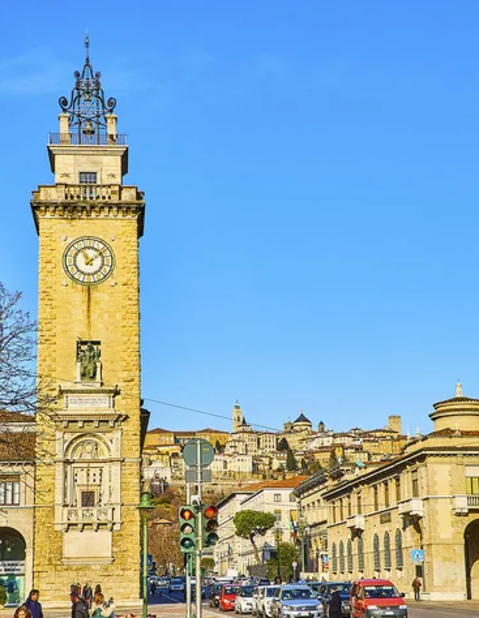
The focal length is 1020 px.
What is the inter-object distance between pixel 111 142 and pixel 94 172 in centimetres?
237

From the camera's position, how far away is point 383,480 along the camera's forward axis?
253ft

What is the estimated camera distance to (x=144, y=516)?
27295mm

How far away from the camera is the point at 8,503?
2270 inches

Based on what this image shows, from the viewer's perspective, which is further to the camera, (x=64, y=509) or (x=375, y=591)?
(x=64, y=509)

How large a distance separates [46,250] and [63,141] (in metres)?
7.29

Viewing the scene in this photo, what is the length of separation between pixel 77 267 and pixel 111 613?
3406 cm

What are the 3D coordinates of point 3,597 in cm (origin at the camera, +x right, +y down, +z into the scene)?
(-1365, 1670, 5832)

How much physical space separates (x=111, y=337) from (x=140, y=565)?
11.8m

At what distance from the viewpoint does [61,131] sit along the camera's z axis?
191ft

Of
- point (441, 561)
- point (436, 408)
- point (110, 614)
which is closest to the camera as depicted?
point (110, 614)

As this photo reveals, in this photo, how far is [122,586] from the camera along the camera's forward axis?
164 ft

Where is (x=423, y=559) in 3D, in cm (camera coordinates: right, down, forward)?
(1160, 1584, 6408)

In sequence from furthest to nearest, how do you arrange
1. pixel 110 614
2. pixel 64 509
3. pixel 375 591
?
pixel 64 509, pixel 375 591, pixel 110 614

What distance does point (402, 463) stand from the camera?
69967 mm

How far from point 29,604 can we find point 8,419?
8842 mm

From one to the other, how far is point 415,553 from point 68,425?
23957mm

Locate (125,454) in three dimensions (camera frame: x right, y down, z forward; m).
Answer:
(-5.79, 7.42, 51.77)

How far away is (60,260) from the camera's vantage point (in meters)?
54.1

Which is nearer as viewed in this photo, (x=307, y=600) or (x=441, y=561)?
(x=307, y=600)

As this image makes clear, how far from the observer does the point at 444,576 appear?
6279cm

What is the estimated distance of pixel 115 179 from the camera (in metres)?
56.2

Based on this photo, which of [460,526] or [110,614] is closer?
[110,614]
